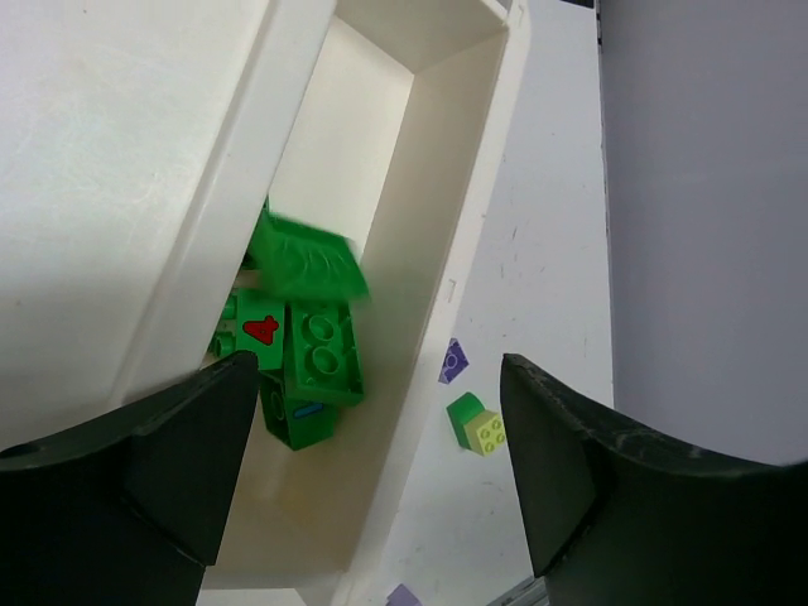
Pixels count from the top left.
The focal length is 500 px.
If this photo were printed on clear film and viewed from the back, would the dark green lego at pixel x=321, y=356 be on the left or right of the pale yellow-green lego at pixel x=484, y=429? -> right
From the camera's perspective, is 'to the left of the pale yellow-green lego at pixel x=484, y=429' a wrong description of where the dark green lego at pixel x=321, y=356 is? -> no
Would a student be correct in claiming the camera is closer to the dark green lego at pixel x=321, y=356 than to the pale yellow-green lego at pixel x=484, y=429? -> yes
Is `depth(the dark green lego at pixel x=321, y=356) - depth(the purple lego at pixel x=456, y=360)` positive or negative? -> negative
